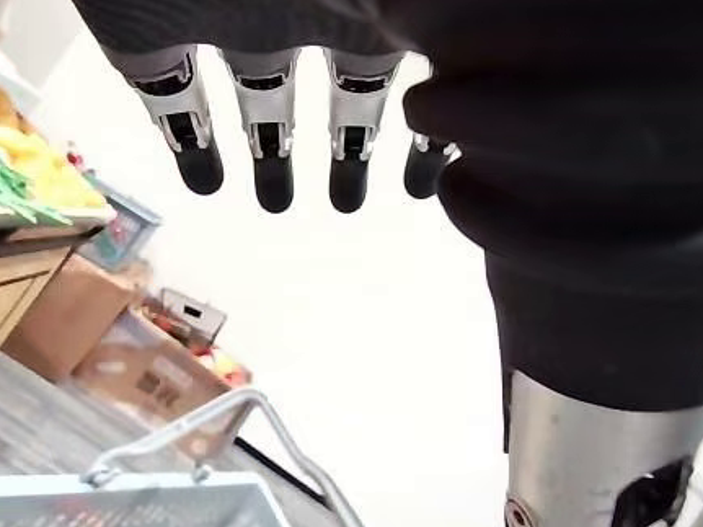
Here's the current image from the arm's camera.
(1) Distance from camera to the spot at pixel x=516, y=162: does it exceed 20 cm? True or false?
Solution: false
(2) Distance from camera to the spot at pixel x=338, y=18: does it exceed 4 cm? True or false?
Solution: true
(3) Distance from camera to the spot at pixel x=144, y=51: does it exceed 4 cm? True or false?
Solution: true
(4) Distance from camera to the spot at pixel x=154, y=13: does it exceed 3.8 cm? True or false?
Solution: true
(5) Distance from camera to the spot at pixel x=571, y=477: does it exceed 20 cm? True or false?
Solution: false
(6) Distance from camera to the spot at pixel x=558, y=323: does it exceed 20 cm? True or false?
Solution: false
